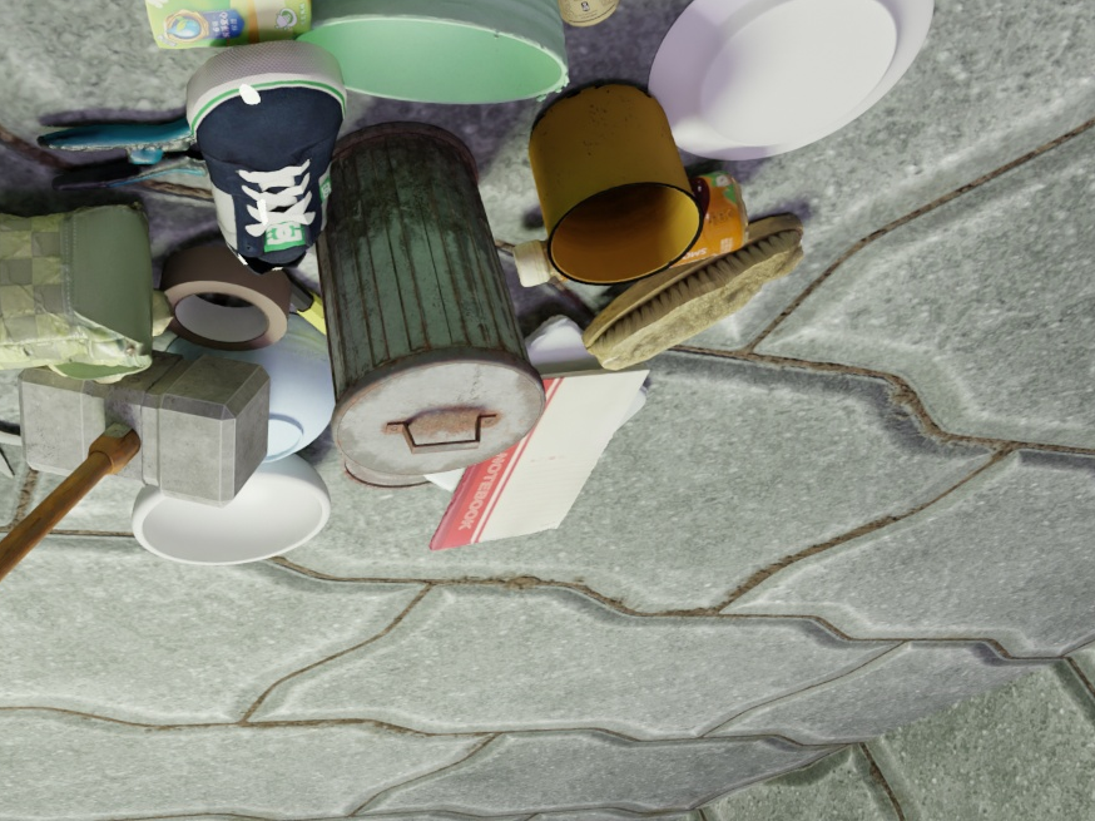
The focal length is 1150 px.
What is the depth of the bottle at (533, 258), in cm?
84.0
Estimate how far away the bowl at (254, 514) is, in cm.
104.3
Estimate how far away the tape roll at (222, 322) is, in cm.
82.6
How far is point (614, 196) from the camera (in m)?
0.72
